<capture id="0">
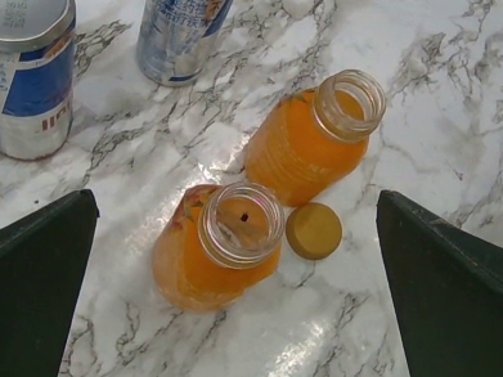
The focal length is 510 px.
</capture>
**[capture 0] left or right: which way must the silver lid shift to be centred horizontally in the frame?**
right

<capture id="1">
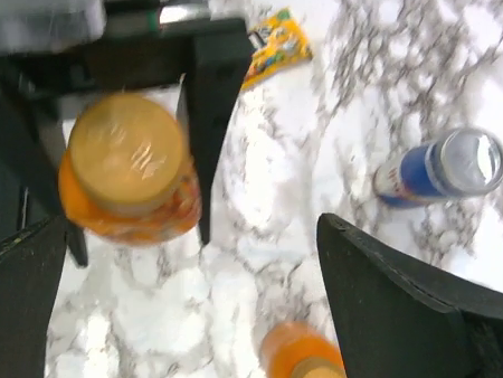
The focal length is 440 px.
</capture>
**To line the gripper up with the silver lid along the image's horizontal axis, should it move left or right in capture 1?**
right

